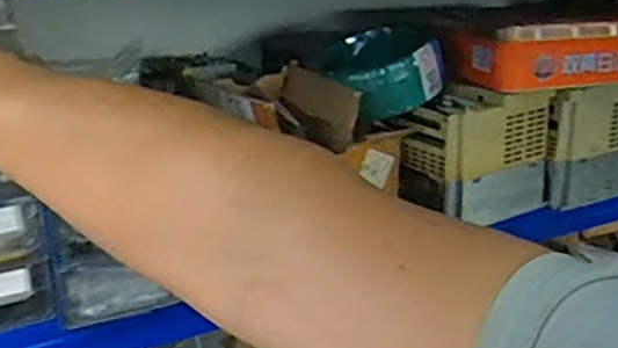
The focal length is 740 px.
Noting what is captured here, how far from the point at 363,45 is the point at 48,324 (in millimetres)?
471

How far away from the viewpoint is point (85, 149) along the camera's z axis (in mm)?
351

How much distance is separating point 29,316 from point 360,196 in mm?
392

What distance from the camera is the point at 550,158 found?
0.81 metres

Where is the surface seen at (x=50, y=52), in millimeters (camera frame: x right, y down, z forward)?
(-402, -188, 1172)

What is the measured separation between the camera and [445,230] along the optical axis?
29.2 cm

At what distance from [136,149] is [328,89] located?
1.408 feet

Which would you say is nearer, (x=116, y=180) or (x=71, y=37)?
(x=116, y=180)

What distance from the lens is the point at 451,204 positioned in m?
0.79

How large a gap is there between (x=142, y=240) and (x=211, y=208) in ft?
0.15

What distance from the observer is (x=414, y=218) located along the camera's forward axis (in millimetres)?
293

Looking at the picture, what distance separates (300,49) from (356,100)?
1.252 ft

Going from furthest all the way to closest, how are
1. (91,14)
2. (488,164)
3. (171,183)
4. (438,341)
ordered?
1. (91,14)
2. (488,164)
3. (171,183)
4. (438,341)

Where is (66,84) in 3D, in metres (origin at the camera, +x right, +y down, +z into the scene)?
(-0.120, -0.044, 0.373)

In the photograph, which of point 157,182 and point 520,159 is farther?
point 520,159

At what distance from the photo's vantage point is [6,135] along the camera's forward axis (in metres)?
0.38

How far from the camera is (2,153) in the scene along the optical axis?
382mm

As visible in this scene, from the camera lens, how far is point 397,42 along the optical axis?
33.56 inches

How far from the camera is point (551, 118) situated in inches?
31.41

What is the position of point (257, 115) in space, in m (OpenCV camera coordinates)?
(-0.044, -0.051, 0.642)

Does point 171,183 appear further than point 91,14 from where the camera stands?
No

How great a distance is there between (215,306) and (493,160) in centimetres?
49.6

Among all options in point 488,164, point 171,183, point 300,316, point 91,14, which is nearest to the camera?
point 300,316
